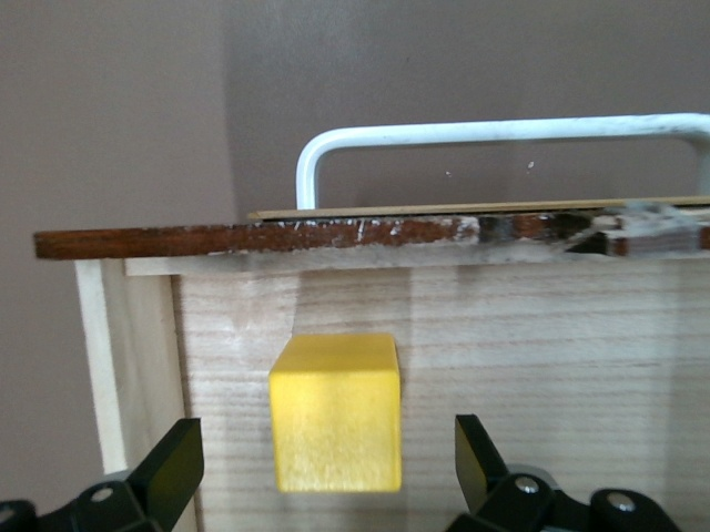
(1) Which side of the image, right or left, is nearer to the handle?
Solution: Right
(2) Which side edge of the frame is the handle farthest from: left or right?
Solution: Left
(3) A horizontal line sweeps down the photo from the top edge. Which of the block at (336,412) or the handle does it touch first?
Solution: The handle
